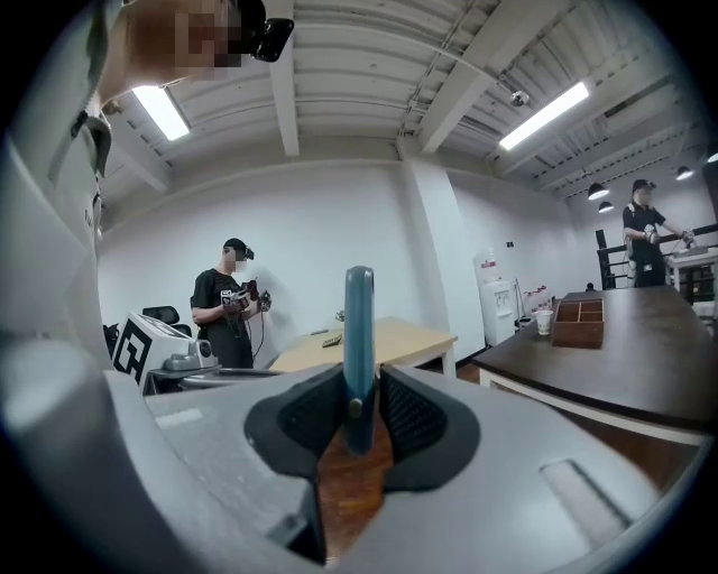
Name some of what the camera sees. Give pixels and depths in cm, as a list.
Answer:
- knife [359,336]: 8.8 cm

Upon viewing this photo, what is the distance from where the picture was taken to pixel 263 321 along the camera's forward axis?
1483 millimetres

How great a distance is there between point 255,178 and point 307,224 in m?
0.862

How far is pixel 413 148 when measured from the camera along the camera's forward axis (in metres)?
1.714

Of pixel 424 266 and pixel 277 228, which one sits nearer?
pixel 277 228

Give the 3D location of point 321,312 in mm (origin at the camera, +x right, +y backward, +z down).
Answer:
(-405, -1606, 297)

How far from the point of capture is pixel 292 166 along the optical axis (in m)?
1.560

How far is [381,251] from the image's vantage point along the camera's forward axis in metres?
1.769

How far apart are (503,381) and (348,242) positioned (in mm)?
1603

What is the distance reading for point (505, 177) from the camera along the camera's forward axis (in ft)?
7.629

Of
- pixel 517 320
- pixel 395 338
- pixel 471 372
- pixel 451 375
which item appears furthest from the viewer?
pixel 517 320

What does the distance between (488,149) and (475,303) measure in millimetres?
2568

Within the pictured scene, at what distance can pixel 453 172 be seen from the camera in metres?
2.032

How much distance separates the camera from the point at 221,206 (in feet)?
4.702

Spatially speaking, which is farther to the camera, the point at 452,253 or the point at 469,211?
the point at 469,211

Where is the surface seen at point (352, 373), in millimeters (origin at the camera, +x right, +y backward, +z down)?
(-6, -86, 51)

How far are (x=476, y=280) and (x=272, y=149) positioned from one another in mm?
2799

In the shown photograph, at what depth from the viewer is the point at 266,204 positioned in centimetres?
154.3
